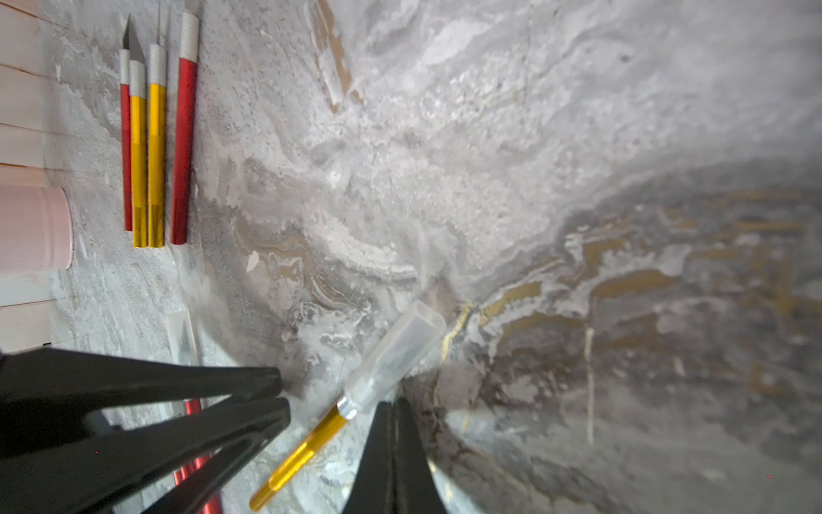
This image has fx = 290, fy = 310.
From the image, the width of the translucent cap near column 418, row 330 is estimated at 1.3 cm.
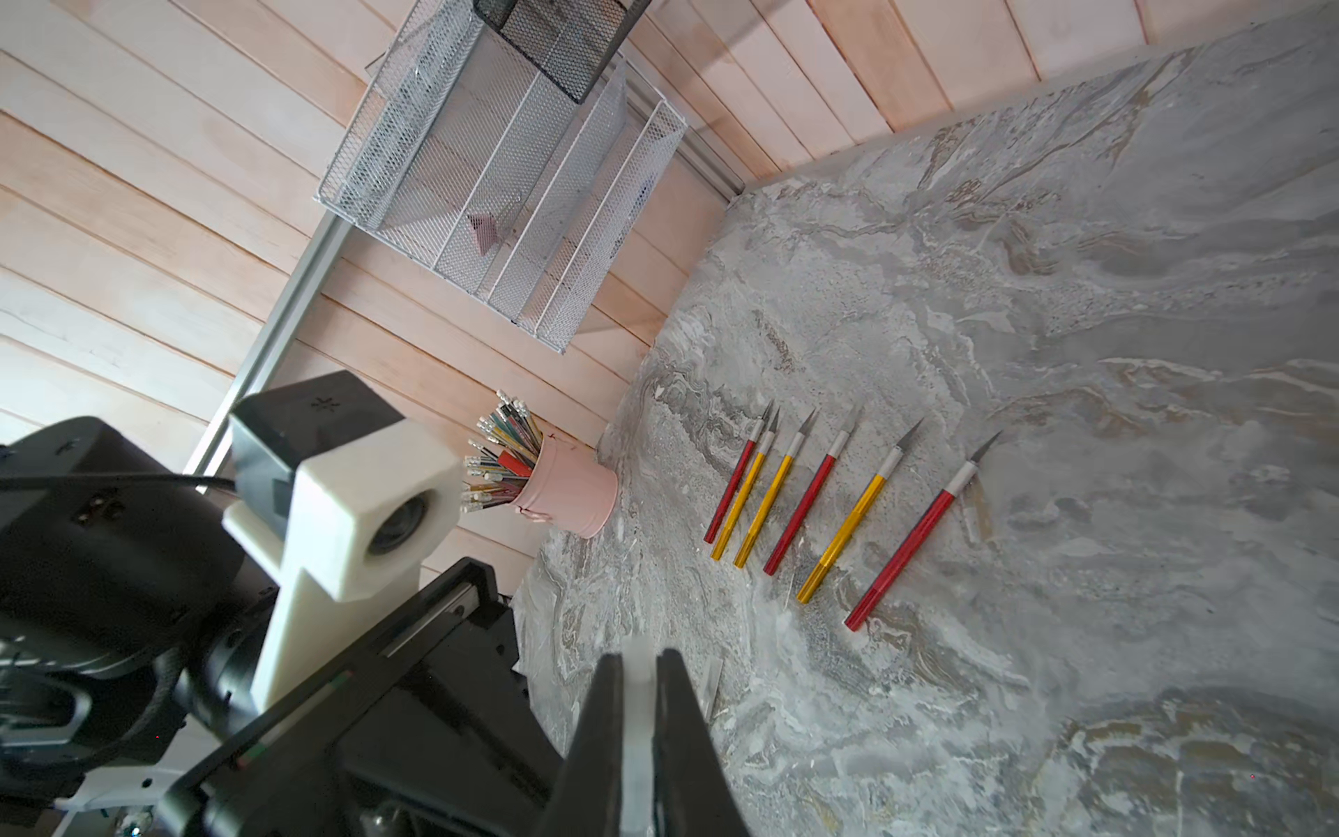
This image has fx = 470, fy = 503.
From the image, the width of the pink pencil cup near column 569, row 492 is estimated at 11.3 cm.
